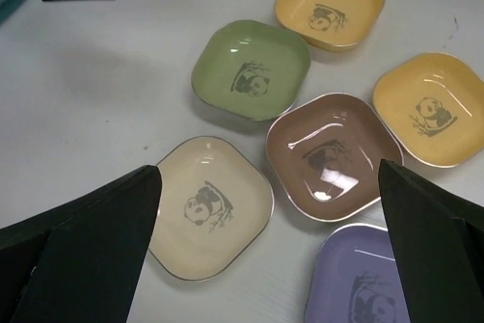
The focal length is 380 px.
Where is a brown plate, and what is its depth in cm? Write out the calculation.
Position in the image: (326, 148)
Opposite edges: (307, 103), (363, 208)
Size in the image = √((363 − 307)² + (208 − 103)²) = 119 px
Real size ≈ 14.2 cm
Distance = focal length × real size / size in the image = 380 × 14.2 / 119 = 45.3 cm
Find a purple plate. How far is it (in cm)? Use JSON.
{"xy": [356, 308], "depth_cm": 39.5}
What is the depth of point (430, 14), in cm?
56.8
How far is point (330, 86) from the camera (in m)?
0.52
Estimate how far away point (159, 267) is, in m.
0.42
